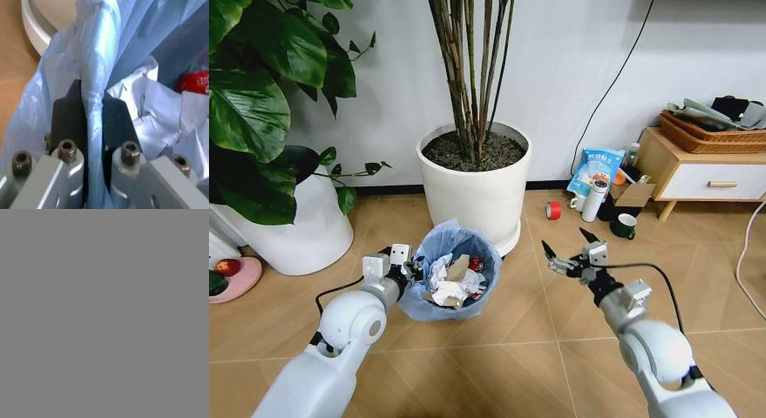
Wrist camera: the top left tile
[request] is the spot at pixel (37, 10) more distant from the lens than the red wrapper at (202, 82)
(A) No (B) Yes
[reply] B
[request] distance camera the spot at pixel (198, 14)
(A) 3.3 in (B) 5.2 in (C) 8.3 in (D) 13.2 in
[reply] C
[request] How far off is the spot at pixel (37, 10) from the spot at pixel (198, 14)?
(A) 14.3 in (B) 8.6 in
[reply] A
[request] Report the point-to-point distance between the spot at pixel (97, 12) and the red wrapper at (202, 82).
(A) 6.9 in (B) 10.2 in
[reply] A
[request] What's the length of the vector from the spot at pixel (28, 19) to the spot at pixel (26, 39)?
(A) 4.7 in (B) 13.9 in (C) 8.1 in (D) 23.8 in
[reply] A
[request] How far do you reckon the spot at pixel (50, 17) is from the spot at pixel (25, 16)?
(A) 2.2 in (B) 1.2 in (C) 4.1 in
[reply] C
